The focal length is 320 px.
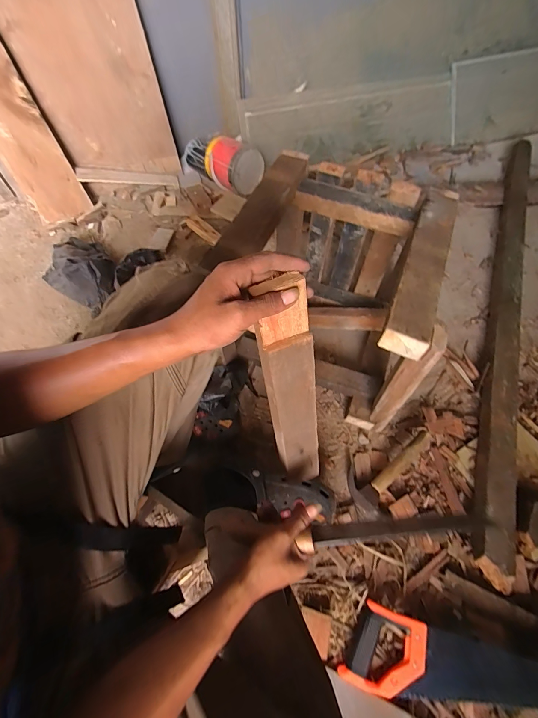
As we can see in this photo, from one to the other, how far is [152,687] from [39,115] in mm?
1383

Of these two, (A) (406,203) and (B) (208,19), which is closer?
(A) (406,203)

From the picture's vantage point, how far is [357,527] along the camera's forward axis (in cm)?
43.1

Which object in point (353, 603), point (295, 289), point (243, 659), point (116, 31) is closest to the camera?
point (295, 289)

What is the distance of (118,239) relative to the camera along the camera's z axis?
44.09 inches

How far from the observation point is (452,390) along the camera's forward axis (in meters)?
0.818

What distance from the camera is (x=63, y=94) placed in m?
1.028

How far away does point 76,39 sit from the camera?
3.123 ft

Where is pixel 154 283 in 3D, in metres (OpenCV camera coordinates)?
(-0.135, -0.088, 0.376)

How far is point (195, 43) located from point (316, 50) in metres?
0.456

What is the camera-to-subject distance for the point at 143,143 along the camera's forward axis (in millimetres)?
1172

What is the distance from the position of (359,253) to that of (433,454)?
20.01 inches

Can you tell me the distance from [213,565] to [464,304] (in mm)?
941

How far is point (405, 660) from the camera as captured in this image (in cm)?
53.7

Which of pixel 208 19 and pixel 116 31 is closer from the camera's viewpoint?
pixel 116 31

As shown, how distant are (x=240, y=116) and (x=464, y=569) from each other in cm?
152.8

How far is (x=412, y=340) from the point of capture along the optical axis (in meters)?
0.446

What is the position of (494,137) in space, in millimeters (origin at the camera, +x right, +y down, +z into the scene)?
(966, -946, 1370)

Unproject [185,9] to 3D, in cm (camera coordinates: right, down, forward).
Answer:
(-28.7, -119.9, 109.9)

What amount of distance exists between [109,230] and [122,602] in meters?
1.142

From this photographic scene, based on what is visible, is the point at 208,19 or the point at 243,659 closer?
the point at 243,659

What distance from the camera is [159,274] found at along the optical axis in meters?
0.383

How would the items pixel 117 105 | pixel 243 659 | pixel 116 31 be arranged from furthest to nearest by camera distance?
pixel 117 105 → pixel 116 31 → pixel 243 659
